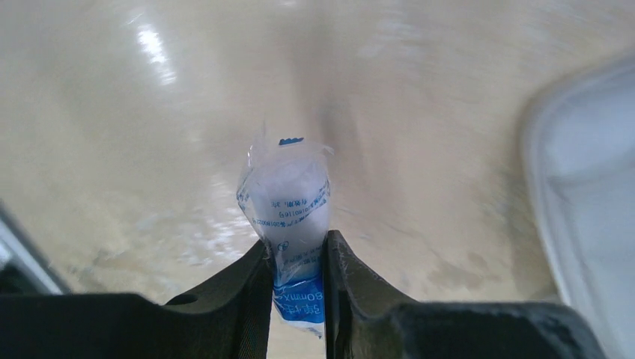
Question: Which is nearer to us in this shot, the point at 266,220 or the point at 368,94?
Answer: That would be the point at 266,220.

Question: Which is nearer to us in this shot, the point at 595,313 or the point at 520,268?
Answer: That would be the point at 595,313.

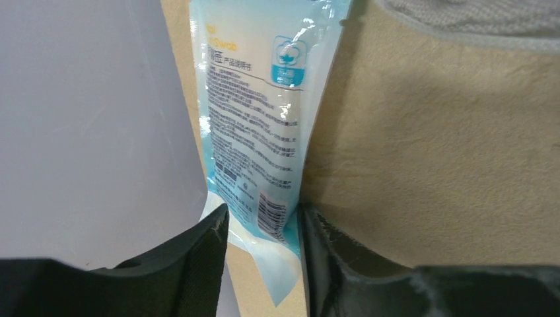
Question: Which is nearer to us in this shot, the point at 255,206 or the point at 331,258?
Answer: That would be the point at 331,258.

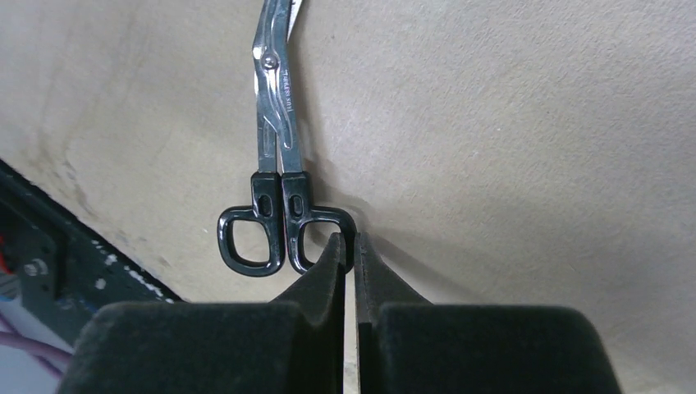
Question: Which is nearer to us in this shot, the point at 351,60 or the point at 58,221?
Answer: That would be the point at 351,60.

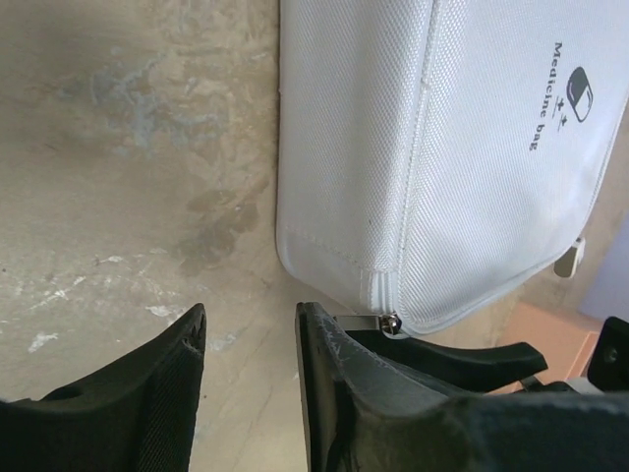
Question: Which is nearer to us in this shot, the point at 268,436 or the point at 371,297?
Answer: That would be the point at 371,297.

